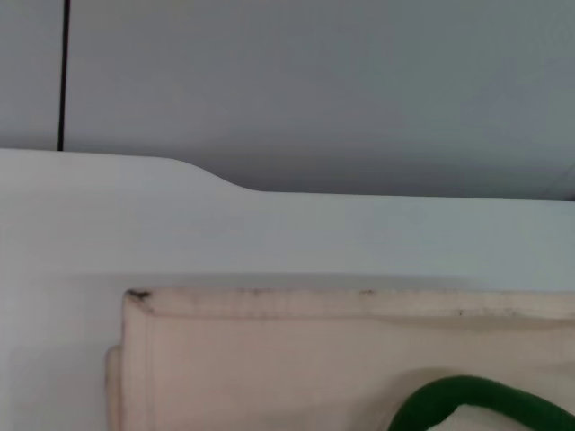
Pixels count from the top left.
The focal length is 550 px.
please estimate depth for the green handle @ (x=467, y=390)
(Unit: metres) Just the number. 0.237
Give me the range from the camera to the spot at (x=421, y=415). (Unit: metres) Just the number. 0.229
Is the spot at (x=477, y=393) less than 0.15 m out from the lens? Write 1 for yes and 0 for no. 0
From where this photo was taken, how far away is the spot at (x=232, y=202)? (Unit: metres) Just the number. 0.337
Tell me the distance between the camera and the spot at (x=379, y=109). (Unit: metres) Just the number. 0.347
